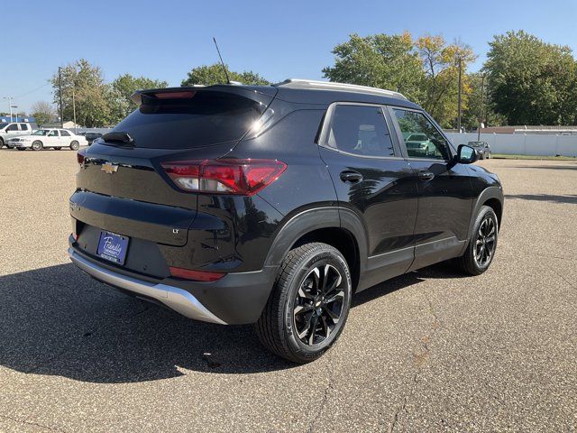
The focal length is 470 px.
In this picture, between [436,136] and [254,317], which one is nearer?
[254,317]

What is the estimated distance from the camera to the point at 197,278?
2.67 metres

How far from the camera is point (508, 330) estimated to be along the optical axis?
3.72 meters

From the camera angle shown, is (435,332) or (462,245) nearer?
(435,332)

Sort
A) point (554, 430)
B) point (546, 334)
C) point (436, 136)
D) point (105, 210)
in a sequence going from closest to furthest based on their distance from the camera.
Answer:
point (554, 430), point (105, 210), point (546, 334), point (436, 136)

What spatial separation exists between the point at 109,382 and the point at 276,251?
1301 millimetres

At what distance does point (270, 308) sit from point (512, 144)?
4927cm

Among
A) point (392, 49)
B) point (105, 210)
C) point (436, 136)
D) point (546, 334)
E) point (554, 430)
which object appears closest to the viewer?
point (554, 430)

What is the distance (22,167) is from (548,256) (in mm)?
18060

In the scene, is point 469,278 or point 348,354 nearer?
point 348,354

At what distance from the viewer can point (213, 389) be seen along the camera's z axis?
2.81m

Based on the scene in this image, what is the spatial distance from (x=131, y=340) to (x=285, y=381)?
1.23 m

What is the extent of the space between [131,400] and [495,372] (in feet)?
7.52

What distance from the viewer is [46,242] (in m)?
6.19

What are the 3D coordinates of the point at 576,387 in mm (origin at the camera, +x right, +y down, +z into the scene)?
(1788, 1061, 2898)

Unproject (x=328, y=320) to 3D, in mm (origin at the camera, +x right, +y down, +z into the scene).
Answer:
(280, 727, 3258)

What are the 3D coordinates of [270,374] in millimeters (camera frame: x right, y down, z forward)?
(-113, 1019, 3008)

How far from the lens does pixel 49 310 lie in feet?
12.8

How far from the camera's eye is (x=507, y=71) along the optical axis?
7925 cm

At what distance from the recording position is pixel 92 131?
5800 centimetres

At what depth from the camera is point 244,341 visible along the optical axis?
11.4 ft

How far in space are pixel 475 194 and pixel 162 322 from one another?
10.8 ft

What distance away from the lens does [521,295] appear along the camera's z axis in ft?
15.0
